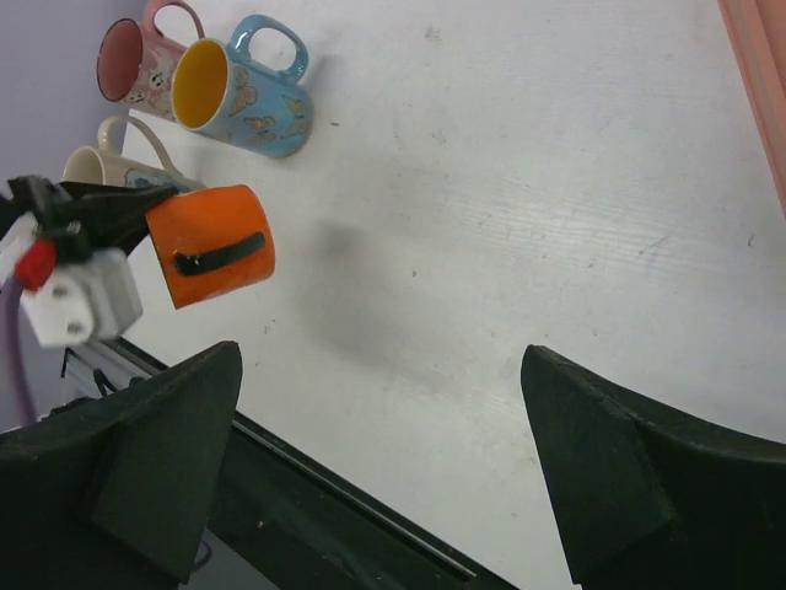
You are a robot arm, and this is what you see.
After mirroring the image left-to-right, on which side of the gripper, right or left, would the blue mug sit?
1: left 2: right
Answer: 2
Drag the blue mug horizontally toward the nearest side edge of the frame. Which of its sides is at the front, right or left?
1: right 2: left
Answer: 2
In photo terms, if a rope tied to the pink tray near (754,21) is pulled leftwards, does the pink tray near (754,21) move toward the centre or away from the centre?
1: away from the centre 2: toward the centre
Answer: 2
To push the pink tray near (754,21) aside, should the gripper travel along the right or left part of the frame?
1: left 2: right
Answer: 2
